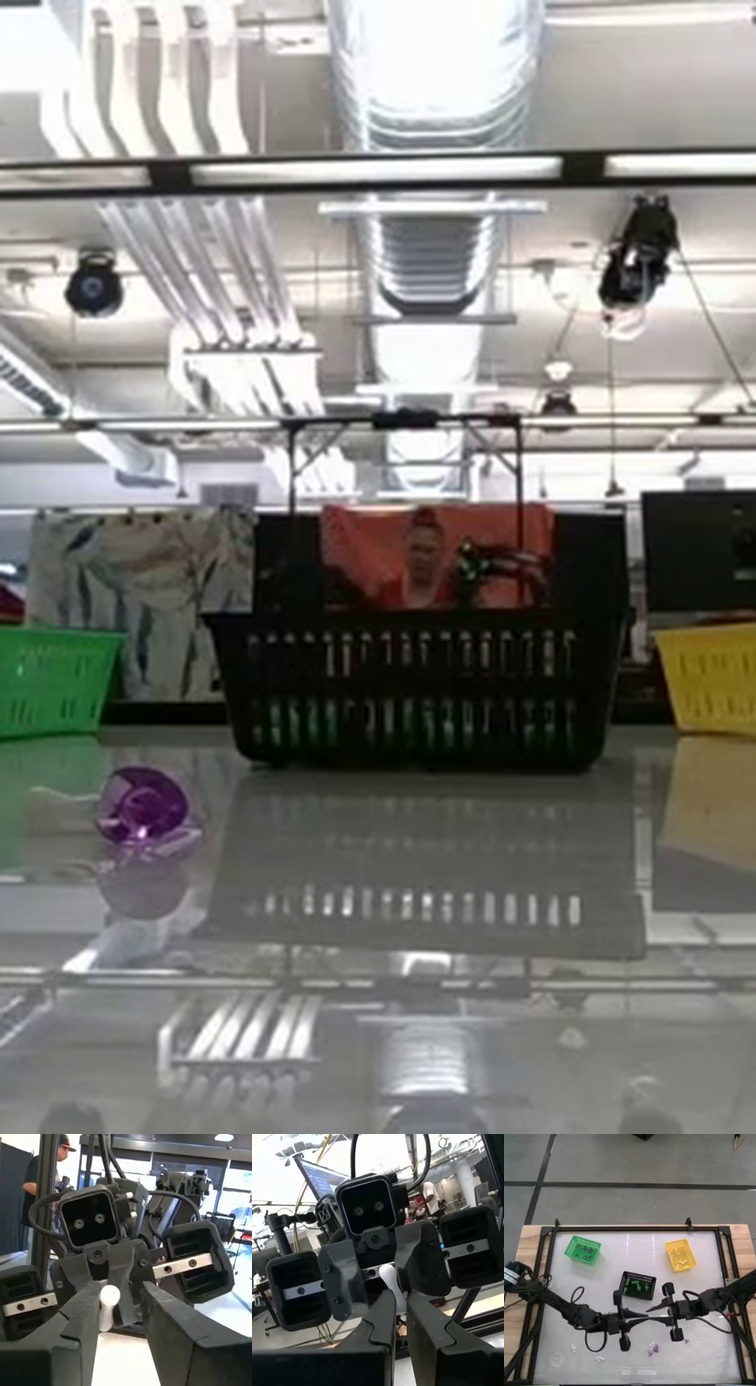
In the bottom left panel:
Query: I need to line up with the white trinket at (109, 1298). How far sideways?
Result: Left: 0.7 cm
